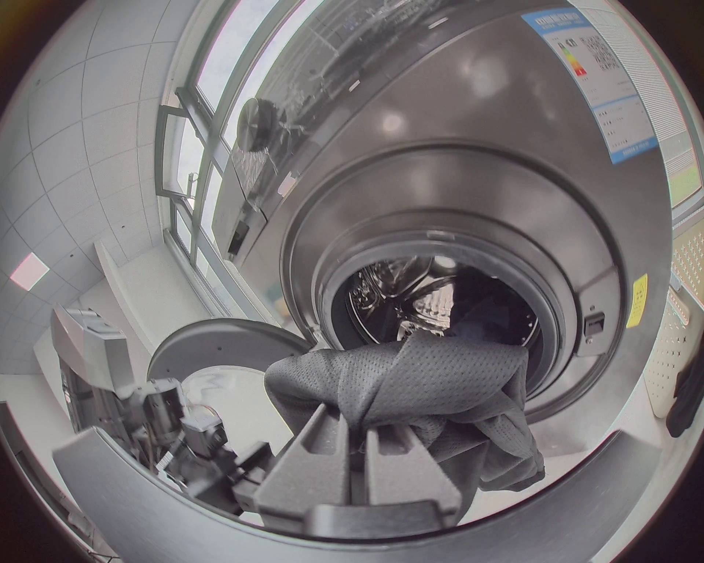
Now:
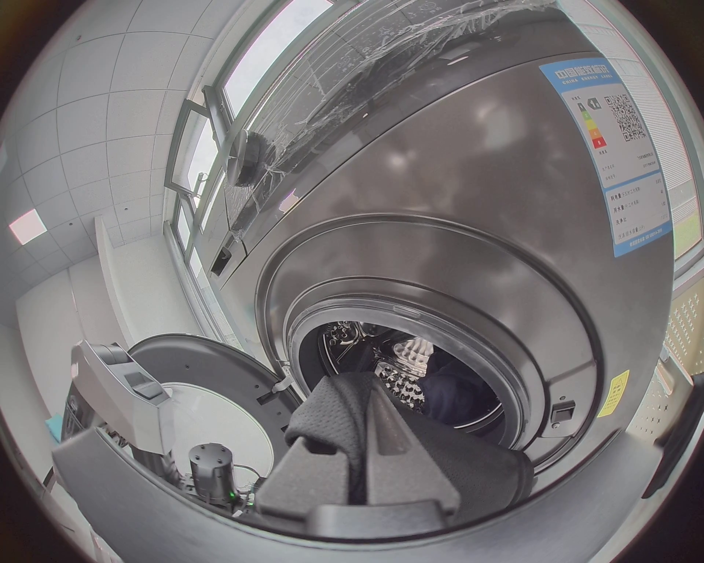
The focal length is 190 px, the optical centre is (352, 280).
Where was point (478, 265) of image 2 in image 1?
[497, 181]
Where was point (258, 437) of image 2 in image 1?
hidden
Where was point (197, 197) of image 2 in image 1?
[191, 198]
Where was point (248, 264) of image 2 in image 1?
[270, 230]
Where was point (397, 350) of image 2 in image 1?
[418, 308]
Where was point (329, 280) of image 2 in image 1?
[355, 225]
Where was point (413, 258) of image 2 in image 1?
[438, 183]
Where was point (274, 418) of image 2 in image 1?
hidden
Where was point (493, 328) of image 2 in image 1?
[519, 240]
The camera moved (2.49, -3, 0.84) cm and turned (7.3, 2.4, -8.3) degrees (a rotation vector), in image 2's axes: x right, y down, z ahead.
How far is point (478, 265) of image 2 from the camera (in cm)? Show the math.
Match in image 1: (497, 181)
Lens distortion: too large to triangulate
Estimated depth: about 10.1 cm
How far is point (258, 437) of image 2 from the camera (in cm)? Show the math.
Match in image 1: hidden, so can't triangulate
Estimated depth: about 26.3 cm
